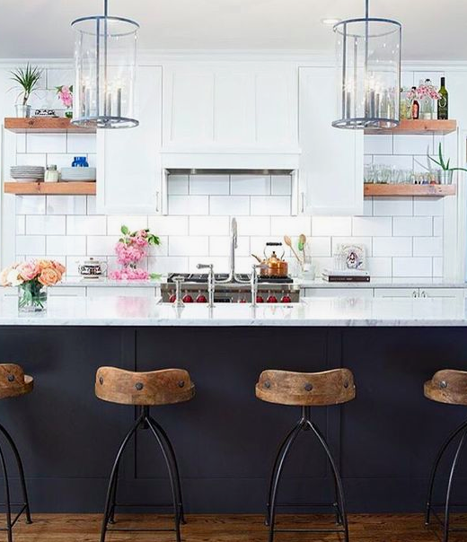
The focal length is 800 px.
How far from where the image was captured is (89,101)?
11.6 feet

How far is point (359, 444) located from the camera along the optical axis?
374cm

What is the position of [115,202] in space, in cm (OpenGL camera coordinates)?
(-88, 51, -598)

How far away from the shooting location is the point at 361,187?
19.7 ft

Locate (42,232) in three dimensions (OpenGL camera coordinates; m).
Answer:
(-1.51, 0.30, -6.33)

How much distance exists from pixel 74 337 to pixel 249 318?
846 millimetres

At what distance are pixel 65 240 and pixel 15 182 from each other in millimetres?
601

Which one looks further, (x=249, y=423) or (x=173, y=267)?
(x=173, y=267)

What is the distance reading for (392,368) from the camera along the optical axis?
373 cm

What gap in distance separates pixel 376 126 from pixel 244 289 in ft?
7.06

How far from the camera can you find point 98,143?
5979mm

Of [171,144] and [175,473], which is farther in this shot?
[171,144]

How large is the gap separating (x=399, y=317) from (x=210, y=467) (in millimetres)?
1121

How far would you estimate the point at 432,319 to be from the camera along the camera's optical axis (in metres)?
3.44

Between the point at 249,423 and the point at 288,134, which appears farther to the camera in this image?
the point at 288,134

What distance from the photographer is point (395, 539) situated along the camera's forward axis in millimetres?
3457

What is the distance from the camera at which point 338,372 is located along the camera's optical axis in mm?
3259

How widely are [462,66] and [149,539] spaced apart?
4.51 metres

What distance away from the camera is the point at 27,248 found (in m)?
6.33

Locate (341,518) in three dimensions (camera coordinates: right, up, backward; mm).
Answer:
(480, -1098, -3552)

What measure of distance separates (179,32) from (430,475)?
335 cm
